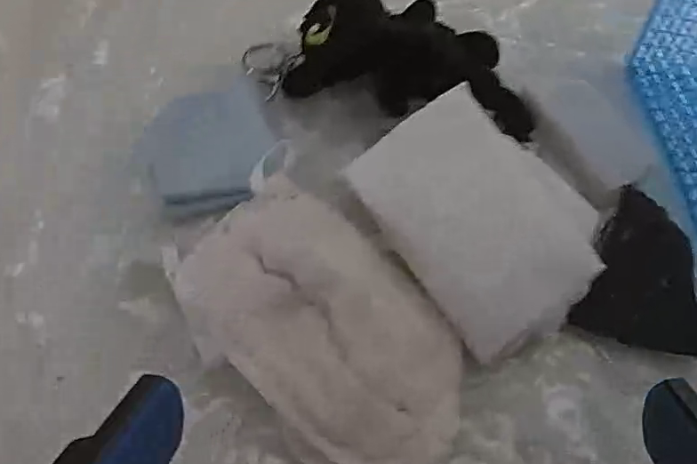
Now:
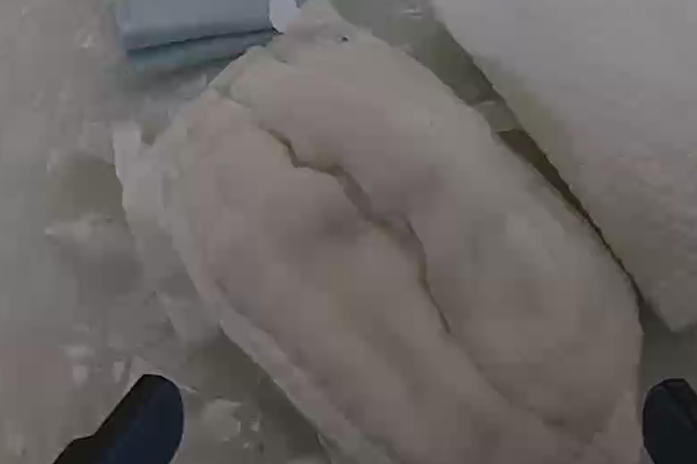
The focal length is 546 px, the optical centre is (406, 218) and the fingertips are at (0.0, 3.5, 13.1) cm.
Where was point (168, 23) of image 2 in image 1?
[189, 189]
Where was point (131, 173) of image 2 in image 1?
[173, 274]
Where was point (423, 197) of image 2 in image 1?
[330, 287]
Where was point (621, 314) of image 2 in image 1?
[449, 350]
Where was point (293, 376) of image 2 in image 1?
[263, 383]
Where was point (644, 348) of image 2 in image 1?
[465, 369]
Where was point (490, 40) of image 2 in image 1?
[377, 198]
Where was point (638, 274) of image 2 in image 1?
[461, 329]
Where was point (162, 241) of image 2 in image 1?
[192, 310]
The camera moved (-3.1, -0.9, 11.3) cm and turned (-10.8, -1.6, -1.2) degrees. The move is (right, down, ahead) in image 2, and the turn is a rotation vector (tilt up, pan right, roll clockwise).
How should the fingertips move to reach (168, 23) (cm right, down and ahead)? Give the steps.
In image 1: (189, 189)
Lens distortion: too large to triangulate
Depth by eye ≈ 15.0 cm
Right of the camera ≈ -7.4 cm
Down from the camera ≈ -6.0 cm
From the fingertips = (right, down, depth) - fingertips = (-7.4, -6.0, 15.0) - (0.0, 3.5, 13.1) = (-7.4, -9.5, 1.9) cm
Between the fingers? no
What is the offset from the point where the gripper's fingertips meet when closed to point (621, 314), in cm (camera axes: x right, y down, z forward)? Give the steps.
In image 1: (449, 350)
Lens distortion: too large to triangulate
Depth by eye ≈ 12.7 cm
Right of the camera ≈ 5.4 cm
Down from the camera ≈ 2.4 cm
From the fingertips = (right, down, depth) - fingertips = (5.4, 2.4, 12.7) - (0.0, 3.5, 13.1) = (5.4, -1.1, -0.4) cm
Between the fingers? no
